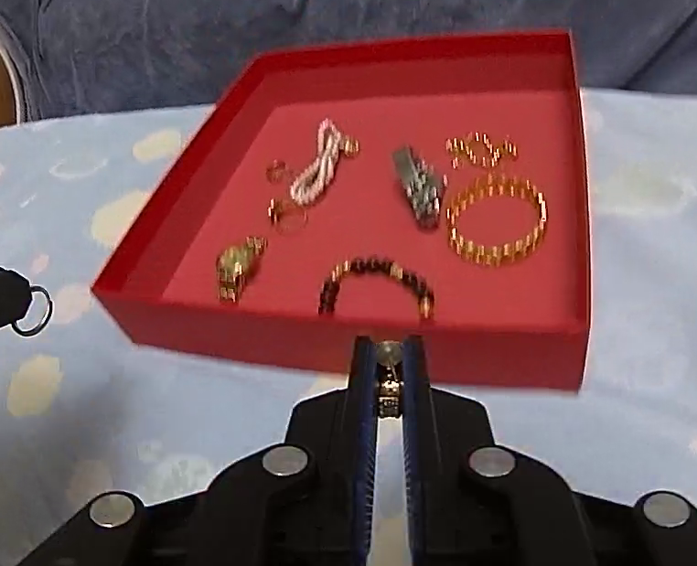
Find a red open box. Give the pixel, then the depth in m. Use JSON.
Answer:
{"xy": [295, 333], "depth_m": 0.242}

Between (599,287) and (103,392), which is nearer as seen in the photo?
(599,287)

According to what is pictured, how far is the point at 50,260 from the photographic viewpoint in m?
0.38

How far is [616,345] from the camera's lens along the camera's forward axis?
0.23 meters

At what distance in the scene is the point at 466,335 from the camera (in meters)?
0.21

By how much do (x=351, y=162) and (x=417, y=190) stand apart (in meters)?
0.07

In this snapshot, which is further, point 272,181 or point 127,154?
point 127,154

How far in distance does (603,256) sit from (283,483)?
0.24 meters

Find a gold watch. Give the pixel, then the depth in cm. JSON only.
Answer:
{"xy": [239, 266], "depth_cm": 31.1}

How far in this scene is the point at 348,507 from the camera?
0.239ft

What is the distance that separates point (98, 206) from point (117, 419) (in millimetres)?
204

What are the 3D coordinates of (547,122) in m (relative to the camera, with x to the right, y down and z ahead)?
(0.131, -0.104, 0.344)

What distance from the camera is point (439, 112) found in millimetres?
379

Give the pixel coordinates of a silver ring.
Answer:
[36, 311]

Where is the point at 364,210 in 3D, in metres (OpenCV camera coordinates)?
(0.009, -0.043, 0.335)

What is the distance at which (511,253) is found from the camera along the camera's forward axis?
0.912 ft

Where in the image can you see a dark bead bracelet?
(378, 269)

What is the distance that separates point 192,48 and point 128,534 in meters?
1.02

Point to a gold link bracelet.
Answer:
(494, 256)

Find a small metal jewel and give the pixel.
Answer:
[388,385]

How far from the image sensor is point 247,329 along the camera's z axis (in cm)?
25.1

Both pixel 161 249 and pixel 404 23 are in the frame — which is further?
pixel 404 23

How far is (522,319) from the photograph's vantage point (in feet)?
0.84
